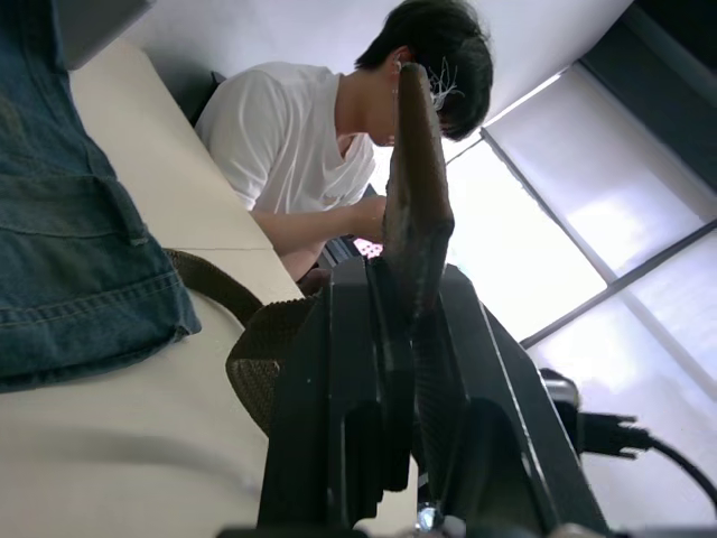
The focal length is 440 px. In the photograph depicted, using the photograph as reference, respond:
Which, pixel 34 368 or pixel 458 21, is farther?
pixel 458 21

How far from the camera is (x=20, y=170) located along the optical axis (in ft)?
0.82

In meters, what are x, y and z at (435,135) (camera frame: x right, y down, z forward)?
(0.011, -0.019, 0.064)

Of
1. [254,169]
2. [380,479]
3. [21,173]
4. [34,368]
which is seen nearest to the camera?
[380,479]

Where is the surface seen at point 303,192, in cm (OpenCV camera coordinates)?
(-11.0, -15.2, 88.3)

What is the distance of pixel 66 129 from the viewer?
0.32m

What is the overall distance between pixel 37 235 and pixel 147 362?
9.1 centimetres

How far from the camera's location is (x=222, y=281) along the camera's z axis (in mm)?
380

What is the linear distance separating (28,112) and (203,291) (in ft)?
0.56

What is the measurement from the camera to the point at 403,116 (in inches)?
2.63

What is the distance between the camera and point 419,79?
7.1 cm

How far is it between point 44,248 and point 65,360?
6.8 cm

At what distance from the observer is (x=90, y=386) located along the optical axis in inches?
8.61

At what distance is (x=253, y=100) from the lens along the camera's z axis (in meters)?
0.76

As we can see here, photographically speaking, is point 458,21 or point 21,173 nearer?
point 21,173

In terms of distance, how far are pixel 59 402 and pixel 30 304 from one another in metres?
0.05

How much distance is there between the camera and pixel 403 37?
82.5cm
